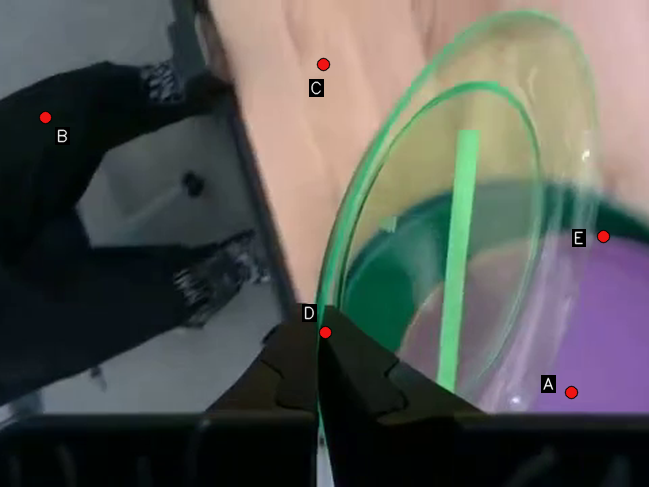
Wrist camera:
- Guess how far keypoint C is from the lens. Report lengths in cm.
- 35.0 cm
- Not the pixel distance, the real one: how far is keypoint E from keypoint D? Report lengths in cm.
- 25.8 cm
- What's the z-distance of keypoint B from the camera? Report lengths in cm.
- 67.7 cm
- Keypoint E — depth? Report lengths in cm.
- 28.2 cm
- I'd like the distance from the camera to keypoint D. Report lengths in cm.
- 8.9 cm
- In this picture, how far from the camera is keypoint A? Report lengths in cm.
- 28.6 cm
